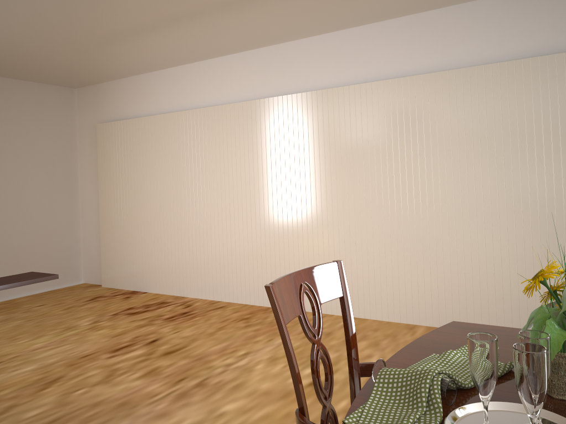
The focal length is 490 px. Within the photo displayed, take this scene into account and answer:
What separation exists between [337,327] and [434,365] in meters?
2.98

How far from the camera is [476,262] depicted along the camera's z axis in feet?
11.9

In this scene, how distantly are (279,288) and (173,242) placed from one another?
14.3 feet

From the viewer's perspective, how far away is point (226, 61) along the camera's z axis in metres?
4.80

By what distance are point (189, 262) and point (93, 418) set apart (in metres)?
2.63

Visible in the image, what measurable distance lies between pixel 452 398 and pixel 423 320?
124 inches

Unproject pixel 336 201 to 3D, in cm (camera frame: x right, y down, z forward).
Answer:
(46, -9, 419)

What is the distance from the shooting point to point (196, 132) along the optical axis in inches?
196

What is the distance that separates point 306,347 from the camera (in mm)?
3499

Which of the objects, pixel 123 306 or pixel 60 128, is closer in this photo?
pixel 123 306

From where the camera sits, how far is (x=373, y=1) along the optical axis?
11.4 feet

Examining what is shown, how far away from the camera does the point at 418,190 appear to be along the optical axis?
12.5ft

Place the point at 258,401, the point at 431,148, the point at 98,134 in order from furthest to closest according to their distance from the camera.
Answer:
the point at 98,134, the point at 431,148, the point at 258,401

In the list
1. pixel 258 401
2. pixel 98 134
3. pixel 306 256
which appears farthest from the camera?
pixel 98 134

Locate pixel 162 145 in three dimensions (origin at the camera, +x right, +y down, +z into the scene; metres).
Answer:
(-1.30, -0.72, 5.25)

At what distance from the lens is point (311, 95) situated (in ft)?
13.9

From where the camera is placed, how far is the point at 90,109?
235 inches

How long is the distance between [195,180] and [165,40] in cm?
144

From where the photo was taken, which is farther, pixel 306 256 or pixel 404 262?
pixel 306 256

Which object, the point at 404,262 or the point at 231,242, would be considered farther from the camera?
the point at 231,242

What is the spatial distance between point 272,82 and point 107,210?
2634mm

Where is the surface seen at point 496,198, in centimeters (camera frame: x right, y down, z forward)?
(153, -9, 352)

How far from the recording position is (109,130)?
5697 mm
